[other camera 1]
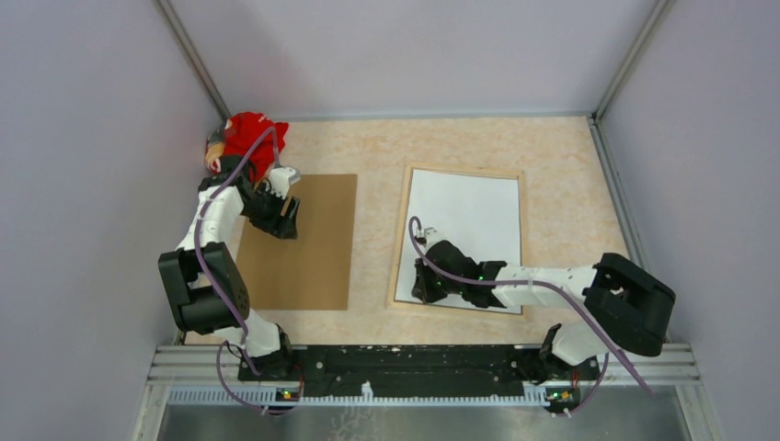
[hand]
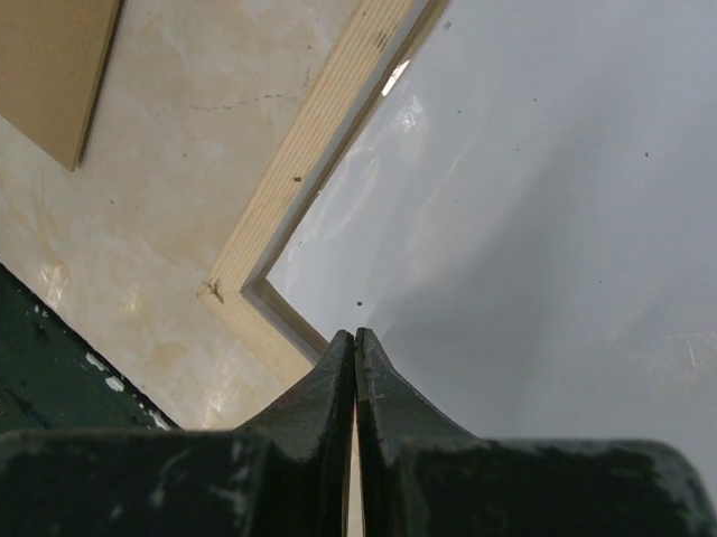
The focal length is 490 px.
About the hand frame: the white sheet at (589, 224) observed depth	0.14 m
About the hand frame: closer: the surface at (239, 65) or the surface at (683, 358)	The surface at (683, 358)
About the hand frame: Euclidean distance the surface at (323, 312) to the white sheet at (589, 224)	0.10 m
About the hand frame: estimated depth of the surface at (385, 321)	0.17 m
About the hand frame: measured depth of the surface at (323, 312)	0.18 m
